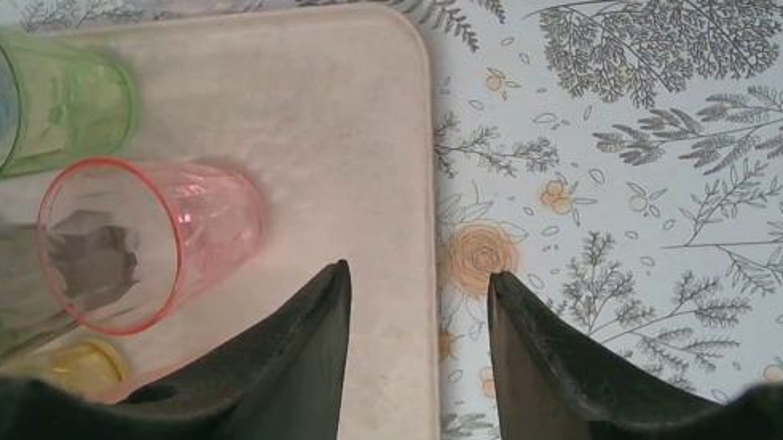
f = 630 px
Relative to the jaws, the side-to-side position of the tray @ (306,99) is seven centimetres to the left.
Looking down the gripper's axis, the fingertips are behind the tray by nineteen centimetres.
